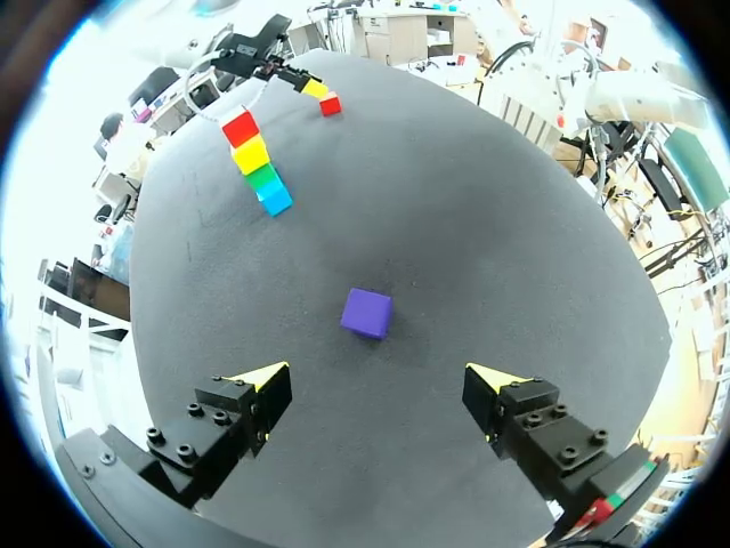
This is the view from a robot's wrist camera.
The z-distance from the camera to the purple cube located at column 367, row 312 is 6.8 in.
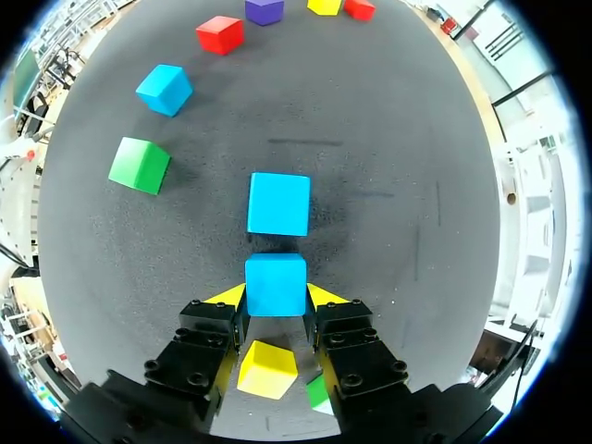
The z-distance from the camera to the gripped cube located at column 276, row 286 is 3.4 in.
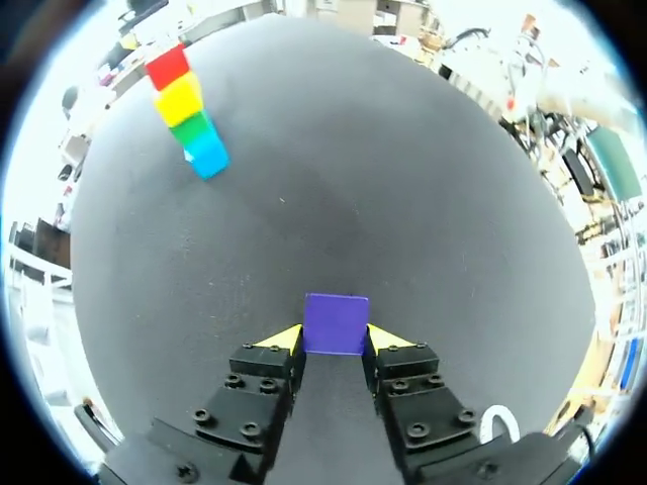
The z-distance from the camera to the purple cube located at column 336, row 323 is 3.7 in.
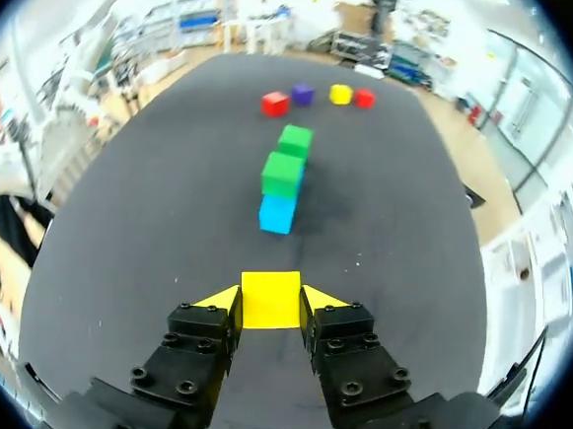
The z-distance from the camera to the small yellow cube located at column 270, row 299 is 4.5 in.
